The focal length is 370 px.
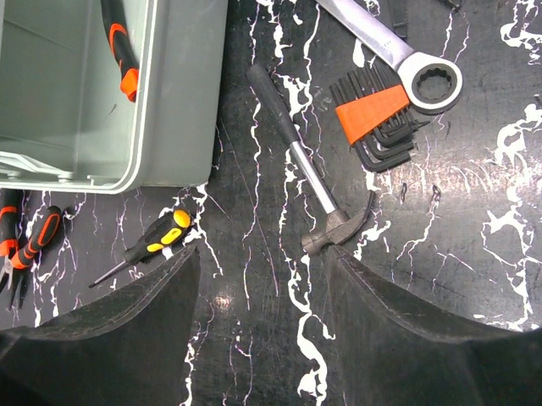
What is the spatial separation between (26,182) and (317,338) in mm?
255

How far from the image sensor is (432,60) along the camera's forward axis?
0.25 metres

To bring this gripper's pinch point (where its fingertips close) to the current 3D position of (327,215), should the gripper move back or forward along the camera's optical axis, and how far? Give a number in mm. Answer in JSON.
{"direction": "forward", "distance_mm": 128}

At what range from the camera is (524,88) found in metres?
0.24

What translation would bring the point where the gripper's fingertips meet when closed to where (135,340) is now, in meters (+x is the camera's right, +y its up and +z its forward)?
(-0.025, -0.009, -0.072)

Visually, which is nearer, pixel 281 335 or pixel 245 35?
pixel 281 335

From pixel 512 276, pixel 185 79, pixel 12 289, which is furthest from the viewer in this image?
pixel 12 289

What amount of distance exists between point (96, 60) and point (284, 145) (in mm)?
252

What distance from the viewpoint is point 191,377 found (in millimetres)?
333

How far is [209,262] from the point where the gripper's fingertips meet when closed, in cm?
19.4

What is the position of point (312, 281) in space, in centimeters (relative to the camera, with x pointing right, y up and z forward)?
(3.3, -6.2, 29.1)

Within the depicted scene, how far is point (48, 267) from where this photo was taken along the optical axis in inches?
16.86

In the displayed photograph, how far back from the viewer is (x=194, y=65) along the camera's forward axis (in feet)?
0.92

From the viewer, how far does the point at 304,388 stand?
288 millimetres

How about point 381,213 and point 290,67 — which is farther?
point 290,67

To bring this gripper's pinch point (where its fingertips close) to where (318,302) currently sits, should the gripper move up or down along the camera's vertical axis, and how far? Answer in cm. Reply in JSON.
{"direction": "down", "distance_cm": 5.7}

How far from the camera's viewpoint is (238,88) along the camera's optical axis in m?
0.33

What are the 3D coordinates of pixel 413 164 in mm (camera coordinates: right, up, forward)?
(102, 28, 264)

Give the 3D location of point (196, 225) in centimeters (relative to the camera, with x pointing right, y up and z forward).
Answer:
(-7.0, -2.1, 34.2)

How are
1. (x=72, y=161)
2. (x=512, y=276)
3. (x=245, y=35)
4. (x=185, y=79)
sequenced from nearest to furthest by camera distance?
(x=512, y=276) < (x=185, y=79) < (x=245, y=35) < (x=72, y=161)

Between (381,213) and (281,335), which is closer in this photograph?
(381,213)

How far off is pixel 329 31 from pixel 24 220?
41.9cm

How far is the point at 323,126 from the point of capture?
0.29 metres

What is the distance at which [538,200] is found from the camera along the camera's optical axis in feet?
0.76

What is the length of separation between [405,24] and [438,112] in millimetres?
72

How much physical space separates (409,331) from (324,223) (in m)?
0.22

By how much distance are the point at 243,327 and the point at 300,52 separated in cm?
23.8
